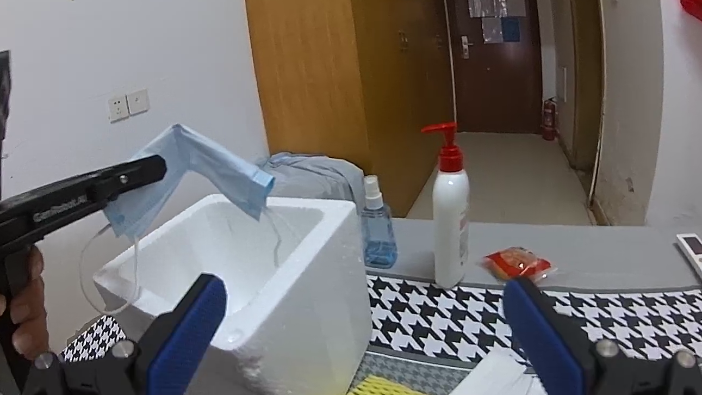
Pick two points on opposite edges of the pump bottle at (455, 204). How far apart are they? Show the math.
Physical span ≈ 4.3 cm
Edge pixels: (432, 206), (469, 203)
Span in the image = √((469 - 432)² + (206 - 203)²) = 37 px
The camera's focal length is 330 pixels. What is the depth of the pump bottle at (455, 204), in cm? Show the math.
Depth = focal length · physical span / span in the image = 330 · 4.3 / 37 = 38.4 cm
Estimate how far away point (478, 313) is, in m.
0.347
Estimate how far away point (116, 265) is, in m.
0.218
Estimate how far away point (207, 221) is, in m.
0.321
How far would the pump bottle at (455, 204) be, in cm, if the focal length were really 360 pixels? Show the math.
Depth = focal length · physical span / span in the image = 360 · 4.3 / 37 = 41.8 cm
